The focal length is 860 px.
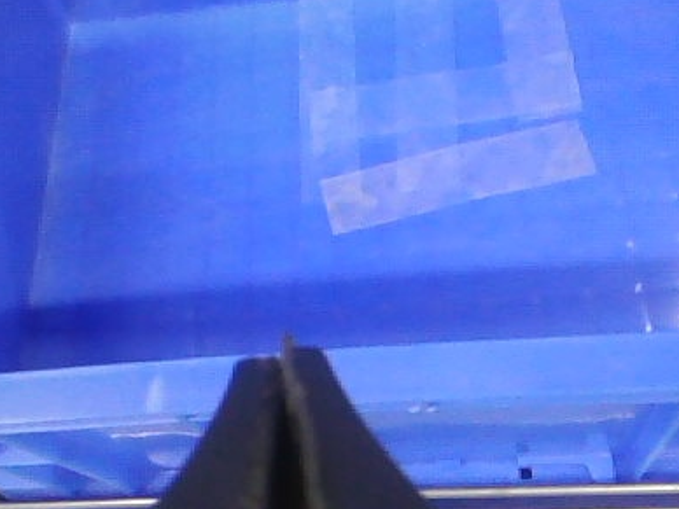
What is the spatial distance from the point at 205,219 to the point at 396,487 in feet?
1.179

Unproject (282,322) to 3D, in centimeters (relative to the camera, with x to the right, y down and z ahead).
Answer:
(-2.7, 3.2, 40.5)

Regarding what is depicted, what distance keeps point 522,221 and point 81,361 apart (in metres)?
0.218

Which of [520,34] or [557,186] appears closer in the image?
[557,186]

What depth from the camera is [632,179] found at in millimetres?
404

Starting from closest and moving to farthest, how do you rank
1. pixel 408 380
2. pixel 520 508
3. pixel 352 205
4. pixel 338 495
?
pixel 338 495 < pixel 408 380 < pixel 520 508 < pixel 352 205

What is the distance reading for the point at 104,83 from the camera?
0.473 m

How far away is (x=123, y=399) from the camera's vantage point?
0.230 m

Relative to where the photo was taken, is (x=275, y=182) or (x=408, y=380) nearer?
(x=408, y=380)

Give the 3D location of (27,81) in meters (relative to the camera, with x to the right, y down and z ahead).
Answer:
(-0.165, -0.091, 0.439)

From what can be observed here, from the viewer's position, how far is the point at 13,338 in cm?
40.7

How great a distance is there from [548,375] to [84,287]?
27.5 cm

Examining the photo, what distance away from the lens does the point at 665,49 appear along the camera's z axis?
16.73 inches

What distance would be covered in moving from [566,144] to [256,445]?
35.5cm

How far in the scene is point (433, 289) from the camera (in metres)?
0.401

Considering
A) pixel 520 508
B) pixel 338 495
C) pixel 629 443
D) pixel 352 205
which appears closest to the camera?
pixel 338 495

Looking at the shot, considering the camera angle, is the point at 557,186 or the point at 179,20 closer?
the point at 557,186

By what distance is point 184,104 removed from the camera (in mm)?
461

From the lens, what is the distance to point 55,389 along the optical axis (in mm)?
234

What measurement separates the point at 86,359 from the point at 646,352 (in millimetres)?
276

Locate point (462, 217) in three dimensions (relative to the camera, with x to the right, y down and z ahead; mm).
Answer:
(58, -18, 412)

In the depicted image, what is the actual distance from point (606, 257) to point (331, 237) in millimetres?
123

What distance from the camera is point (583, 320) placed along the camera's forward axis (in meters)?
0.384
